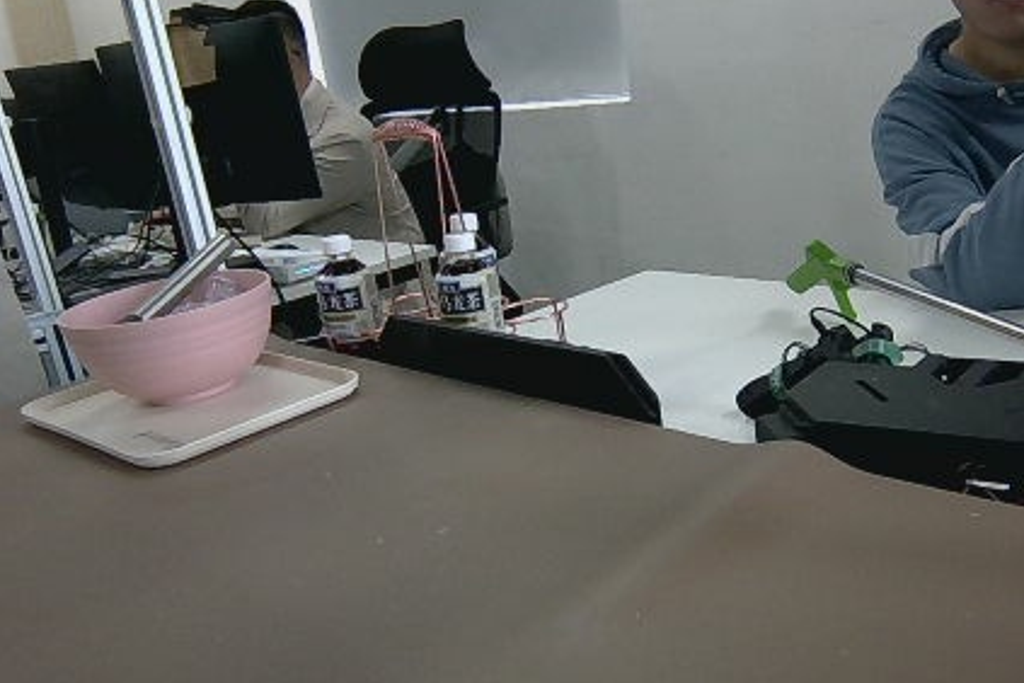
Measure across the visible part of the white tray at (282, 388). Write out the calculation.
True span ≈ 26.2 cm
Edge pixels: (65, 433), (354, 386)
Span in the image = √((354 - 65)² + (433 - 386)²) = 293 px
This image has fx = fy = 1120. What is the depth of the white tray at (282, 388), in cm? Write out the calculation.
Depth = focal length · true span / span in the image = 1120 · 26.2 / 293 = 100.2 cm
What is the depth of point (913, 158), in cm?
149.3
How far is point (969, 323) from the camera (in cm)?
124.8
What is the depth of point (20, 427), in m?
1.081
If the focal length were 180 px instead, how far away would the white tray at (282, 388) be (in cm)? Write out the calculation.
Depth = focal length · true span / span in the image = 180 · 26.2 / 293 = 16.1 cm
